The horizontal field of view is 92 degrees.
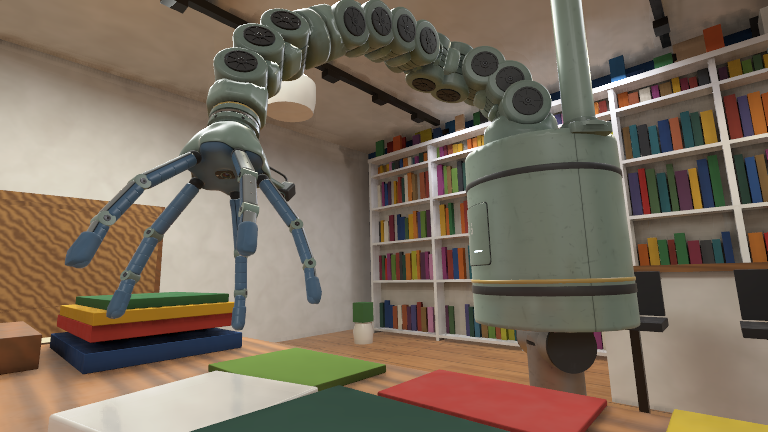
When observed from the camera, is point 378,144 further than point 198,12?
Yes

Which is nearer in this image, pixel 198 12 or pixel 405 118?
pixel 198 12

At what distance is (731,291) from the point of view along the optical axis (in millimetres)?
2388

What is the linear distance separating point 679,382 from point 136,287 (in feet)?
11.733

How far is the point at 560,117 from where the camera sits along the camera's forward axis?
4.705 metres

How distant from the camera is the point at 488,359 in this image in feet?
13.783

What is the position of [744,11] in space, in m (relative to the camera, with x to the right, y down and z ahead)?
(3.593, -2.038, 3.684)

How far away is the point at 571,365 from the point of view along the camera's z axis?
64.3 cm

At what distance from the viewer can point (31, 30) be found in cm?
369.0

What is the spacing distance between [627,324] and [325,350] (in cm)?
479.0

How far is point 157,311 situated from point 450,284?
5.087 metres

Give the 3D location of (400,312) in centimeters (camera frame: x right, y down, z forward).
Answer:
(27.3, 159.7, 611.7)

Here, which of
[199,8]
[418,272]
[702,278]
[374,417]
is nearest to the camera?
[374,417]

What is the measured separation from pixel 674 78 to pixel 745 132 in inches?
34.27

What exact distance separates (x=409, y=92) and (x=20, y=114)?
439.1 cm

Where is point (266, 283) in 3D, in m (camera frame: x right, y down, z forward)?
(-1.801, 1.035, 5.666)

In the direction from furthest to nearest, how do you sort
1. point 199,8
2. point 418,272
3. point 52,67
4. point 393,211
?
point 393,211 → point 418,272 → point 52,67 → point 199,8

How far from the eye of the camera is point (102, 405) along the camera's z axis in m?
0.227

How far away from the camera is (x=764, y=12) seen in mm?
3513

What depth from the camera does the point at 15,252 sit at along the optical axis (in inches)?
72.92

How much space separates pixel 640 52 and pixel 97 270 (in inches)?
220.79

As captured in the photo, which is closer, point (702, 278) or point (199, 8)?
point (702, 278)

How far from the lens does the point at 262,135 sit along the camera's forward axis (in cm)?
593.5
